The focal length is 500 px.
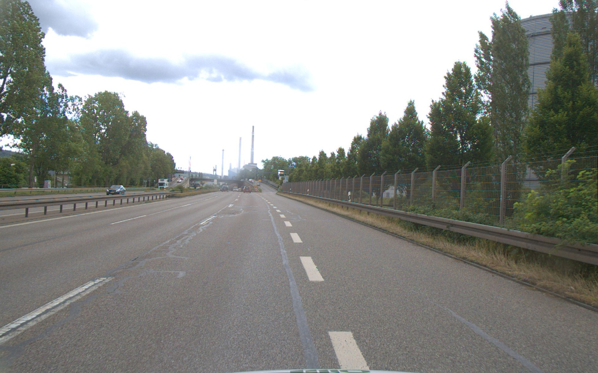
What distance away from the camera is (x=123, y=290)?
730cm

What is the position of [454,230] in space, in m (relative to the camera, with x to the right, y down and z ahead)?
(4.00, 1.19, 13.38)

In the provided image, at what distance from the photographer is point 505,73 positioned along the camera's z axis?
37.2 meters

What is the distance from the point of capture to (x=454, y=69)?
22.9 m

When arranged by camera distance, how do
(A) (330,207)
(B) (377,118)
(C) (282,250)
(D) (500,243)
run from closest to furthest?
(D) (500,243), (C) (282,250), (A) (330,207), (B) (377,118)

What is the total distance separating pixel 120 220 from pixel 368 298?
58.0 feet

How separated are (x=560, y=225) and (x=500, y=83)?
33.7 m

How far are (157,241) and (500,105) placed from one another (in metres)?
32.9

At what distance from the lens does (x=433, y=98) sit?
907 inches

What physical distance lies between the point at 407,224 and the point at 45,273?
1159cm

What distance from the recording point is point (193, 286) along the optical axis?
300 inches

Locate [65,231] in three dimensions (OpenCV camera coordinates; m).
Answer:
(-7.88, 1.51, 16.65)

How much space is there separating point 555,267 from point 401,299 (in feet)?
12.2

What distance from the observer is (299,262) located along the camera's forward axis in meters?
10.3

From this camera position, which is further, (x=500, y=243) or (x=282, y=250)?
(x=282, y=250)

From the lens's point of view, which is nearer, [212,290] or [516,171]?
[212,290]

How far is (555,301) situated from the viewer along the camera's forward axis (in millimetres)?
6961

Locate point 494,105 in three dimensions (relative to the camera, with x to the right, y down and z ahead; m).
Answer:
(14.36, -5.64, 37.93)

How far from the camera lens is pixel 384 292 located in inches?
291

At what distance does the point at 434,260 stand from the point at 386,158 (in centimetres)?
1960

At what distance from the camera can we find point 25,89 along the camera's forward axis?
5909cm

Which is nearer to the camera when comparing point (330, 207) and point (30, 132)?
point (330, 207)

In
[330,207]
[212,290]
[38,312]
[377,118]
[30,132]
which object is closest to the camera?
[38,312]
